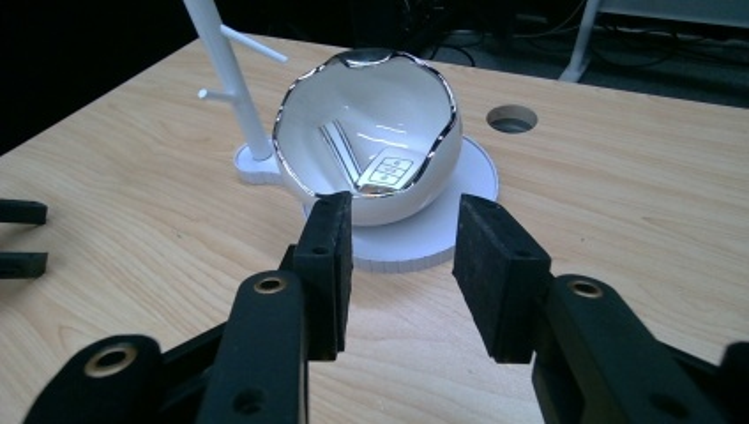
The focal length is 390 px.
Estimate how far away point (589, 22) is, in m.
1.389
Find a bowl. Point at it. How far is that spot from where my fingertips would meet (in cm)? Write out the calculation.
Where the fingertips would meet: pixel (404, 234), depth ≈ 11.2 cm
Bowl: pixel (368, 129), depth ≈ 32.8 cm
Ahead = object depth - fingertip depth = 32.8 - 11.2 = 21.6 cm
Right of the fingertips ≈ -1.4 cm
Down from the fingertips ≈ -7.6 cm
Straight-line distance = √(ahead² + right² + down²) = √(21.6² + (-1.4)² + (-7.6)²) = 22.9 cm
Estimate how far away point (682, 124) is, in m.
0.353
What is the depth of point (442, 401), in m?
0.224
